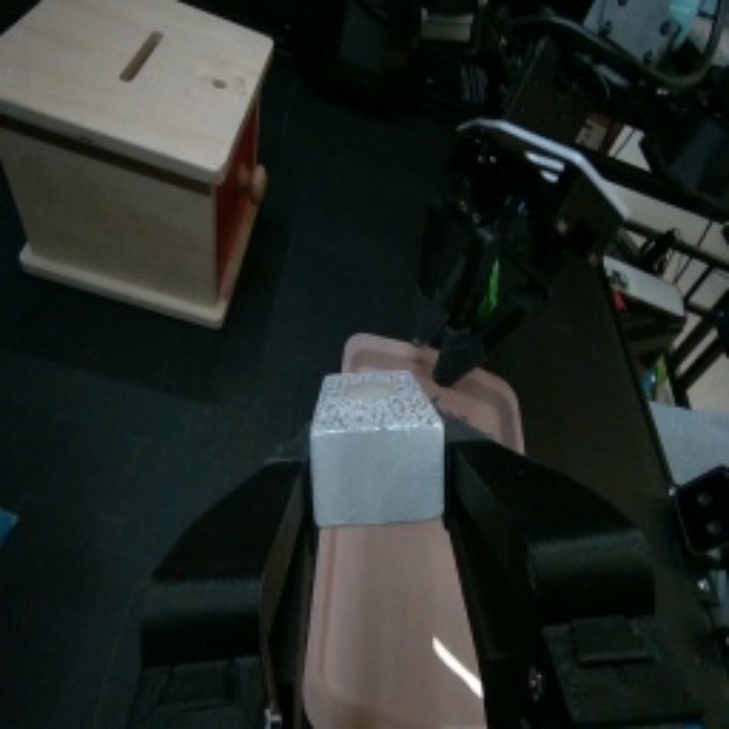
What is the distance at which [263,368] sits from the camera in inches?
12.36

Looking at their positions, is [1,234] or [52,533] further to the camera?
[1,234]

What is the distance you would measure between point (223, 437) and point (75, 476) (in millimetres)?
82

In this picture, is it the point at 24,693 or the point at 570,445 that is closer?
the point at 24,693

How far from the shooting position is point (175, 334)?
0.310 meters

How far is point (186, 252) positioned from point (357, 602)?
0.659 ft

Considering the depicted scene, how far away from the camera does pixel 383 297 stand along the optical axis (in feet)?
1.234

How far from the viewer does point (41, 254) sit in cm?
30.6

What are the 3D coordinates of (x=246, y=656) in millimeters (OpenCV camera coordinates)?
(-19, 34, 69)

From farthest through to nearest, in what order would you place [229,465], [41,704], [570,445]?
[570,445] → [229,465] → [41,704]

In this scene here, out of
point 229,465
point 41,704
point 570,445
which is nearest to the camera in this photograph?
point 41,704

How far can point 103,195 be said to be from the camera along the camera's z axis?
275 millimetres

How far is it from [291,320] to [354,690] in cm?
19.5

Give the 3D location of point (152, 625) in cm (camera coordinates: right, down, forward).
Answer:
(-3.3, 3.0, 6.9)

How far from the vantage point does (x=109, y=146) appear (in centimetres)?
25.3

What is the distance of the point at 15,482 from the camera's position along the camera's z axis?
24.1 cm

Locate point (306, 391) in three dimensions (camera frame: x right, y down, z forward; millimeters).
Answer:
(-42, 12, 314)

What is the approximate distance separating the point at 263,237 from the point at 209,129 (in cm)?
11.4

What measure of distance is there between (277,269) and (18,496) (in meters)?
0.204

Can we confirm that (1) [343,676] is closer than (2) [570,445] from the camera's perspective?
Yes

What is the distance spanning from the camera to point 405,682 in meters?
0.244

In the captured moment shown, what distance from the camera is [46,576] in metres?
0.224
